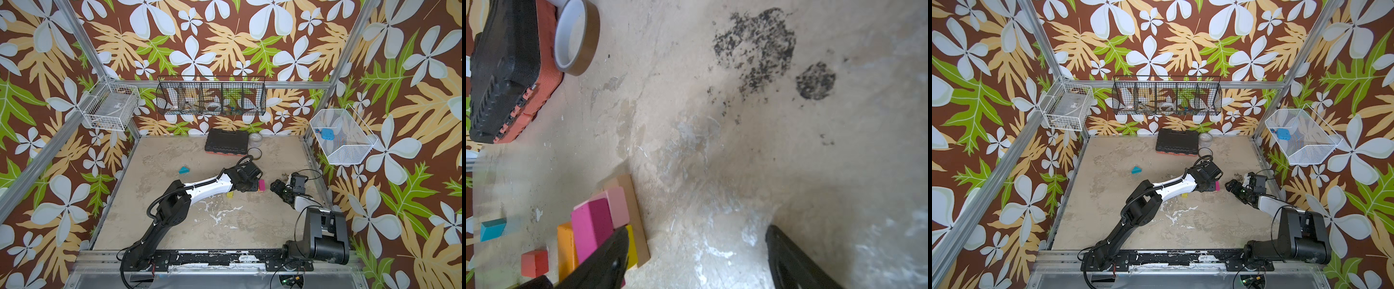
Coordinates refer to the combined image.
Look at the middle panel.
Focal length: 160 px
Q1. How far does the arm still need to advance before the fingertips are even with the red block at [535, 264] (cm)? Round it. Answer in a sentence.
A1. Along where the gripper points, the separation between its tips and the red block at [535, 264] is 8 centimetres.

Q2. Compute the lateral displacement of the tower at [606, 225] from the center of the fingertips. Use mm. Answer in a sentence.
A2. The side offset from the fingertips to the tower at [606, 225] works out to 69 millimetres left.

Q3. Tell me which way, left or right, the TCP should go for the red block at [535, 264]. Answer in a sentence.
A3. For alignment with the red block at [535, 264], the direction of travel is left.

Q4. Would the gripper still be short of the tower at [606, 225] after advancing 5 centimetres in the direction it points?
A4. no

